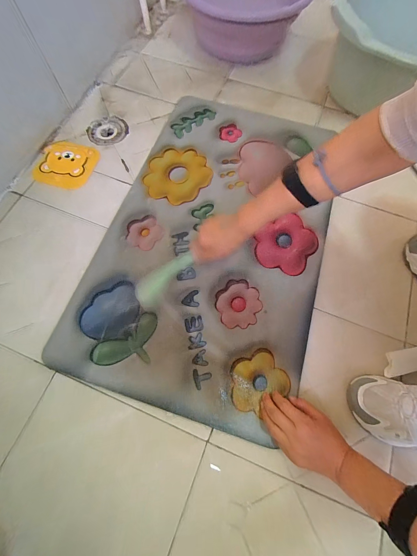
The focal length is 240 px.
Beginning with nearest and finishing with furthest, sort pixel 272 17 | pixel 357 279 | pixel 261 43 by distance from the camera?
pixel 357 279 < pixel 272 17 < pixel 261 43

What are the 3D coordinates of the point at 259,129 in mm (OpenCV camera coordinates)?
(135, -399, 647)

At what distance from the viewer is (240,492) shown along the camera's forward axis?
387 mm

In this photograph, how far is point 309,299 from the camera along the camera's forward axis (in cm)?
49.5

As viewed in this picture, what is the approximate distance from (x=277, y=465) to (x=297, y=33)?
1055mm

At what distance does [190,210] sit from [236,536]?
0.59 metres

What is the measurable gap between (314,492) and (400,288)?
42.3 cm

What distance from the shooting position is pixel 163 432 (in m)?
0.41

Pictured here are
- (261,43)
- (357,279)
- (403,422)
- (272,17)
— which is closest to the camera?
(403,422)

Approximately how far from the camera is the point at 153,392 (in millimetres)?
423

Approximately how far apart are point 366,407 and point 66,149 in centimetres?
83.3

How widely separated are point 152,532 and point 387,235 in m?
0.73

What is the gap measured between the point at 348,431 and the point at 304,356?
0.460 ft

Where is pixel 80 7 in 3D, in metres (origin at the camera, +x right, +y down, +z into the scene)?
(-0.322, -0.678, 0.606)

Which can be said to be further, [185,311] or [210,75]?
[210,75]

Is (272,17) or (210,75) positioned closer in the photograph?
(272,17)

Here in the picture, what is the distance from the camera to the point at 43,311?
1.562 ft

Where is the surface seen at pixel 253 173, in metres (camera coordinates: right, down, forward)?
(0.112, -0.258, 0.595)

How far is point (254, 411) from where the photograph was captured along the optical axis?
42.1 cm

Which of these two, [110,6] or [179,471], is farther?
[110,6]

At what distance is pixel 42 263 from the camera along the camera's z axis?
0.52 meters

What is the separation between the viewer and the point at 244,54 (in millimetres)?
682

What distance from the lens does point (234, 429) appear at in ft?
1.36
